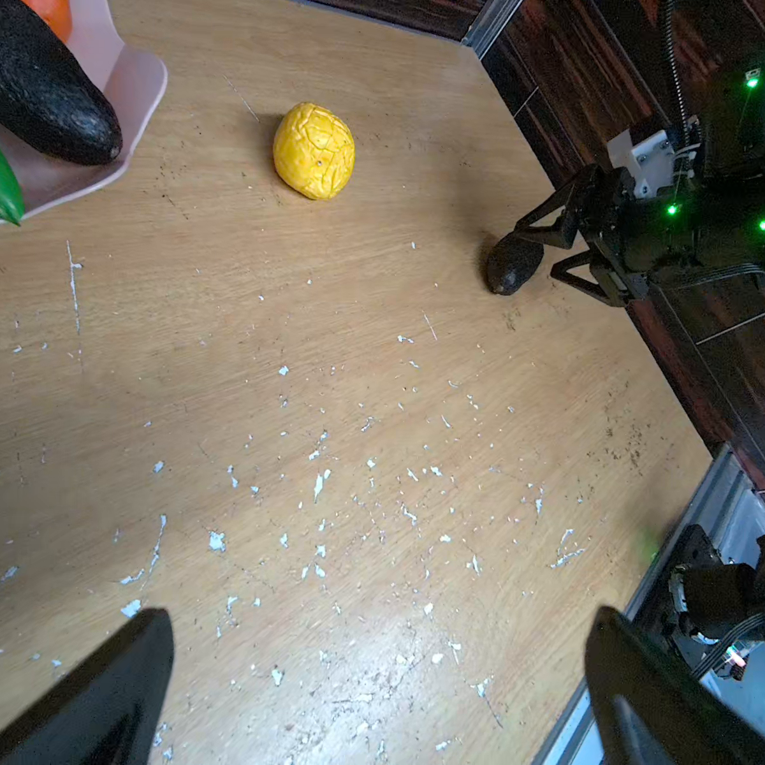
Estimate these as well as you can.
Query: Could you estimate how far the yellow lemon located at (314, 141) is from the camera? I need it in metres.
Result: 0.341 m
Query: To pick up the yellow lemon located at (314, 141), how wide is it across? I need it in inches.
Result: 2.6 in
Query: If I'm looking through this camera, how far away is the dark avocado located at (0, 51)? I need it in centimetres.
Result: 18.7 cm
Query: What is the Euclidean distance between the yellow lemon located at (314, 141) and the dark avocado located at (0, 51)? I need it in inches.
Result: 7.9 in
